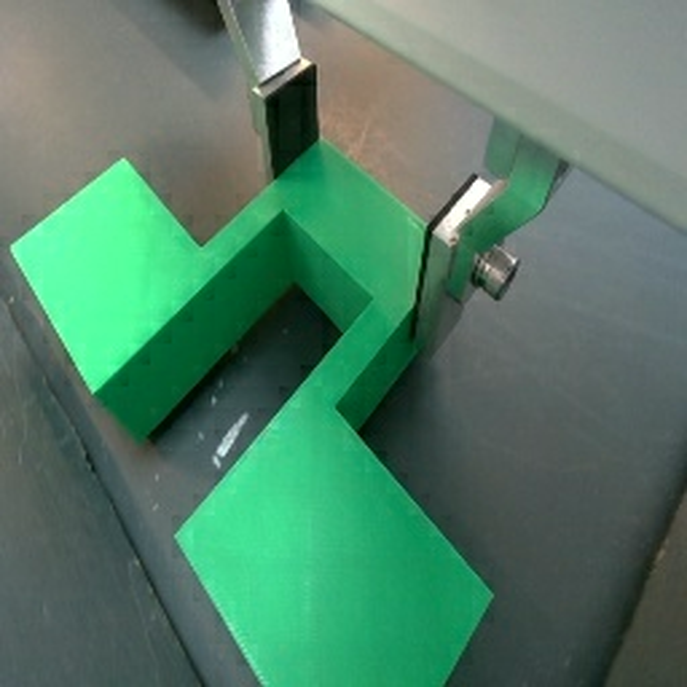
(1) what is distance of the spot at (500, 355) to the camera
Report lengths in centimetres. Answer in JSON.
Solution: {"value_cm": 15.7}
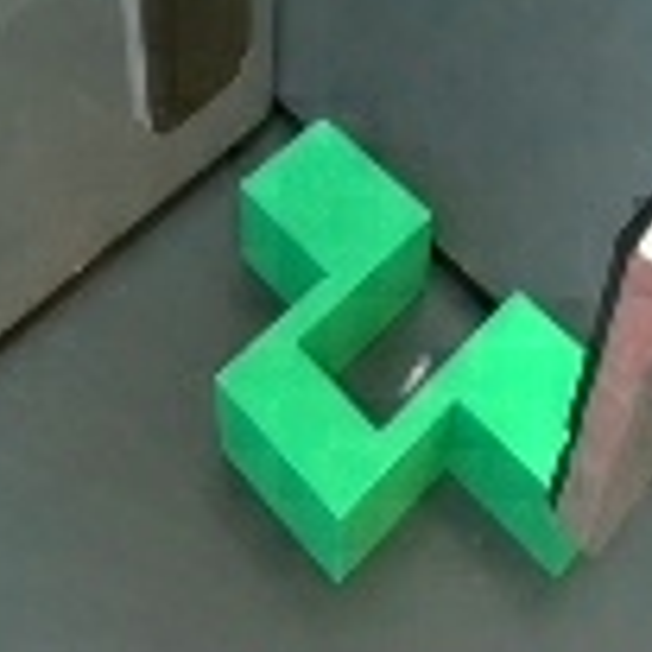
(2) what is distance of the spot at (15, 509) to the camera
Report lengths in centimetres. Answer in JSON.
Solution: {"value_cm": 34.4}
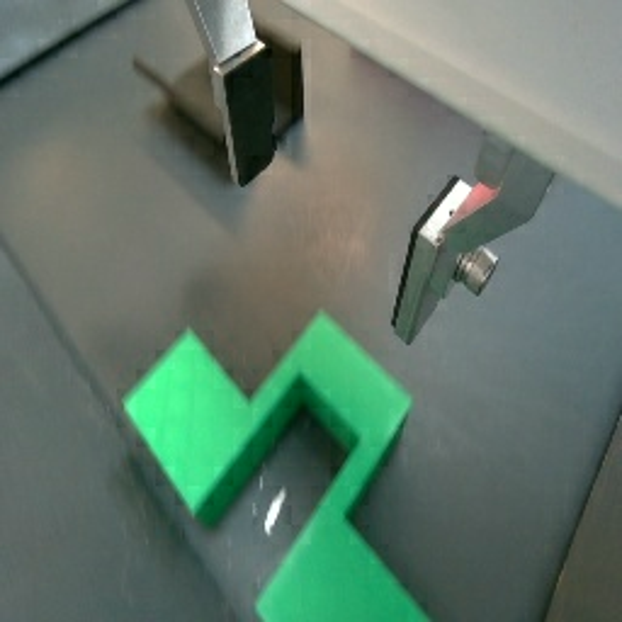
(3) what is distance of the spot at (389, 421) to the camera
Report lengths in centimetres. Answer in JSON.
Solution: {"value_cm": 18.4}
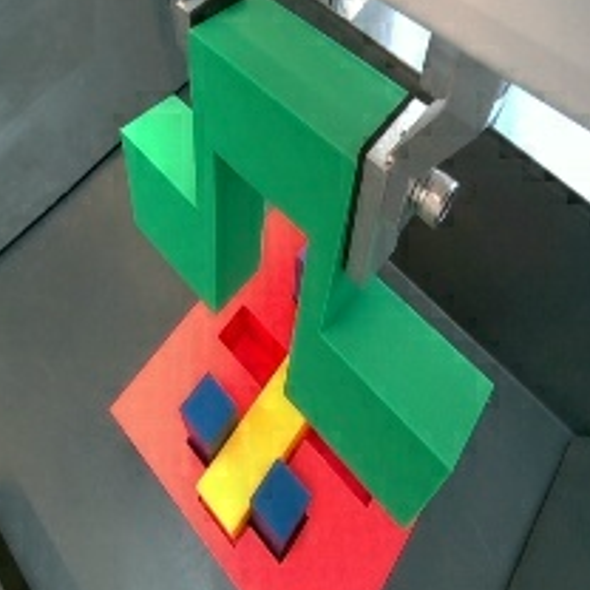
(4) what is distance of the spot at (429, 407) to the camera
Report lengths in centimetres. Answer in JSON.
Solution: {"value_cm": 14.3}
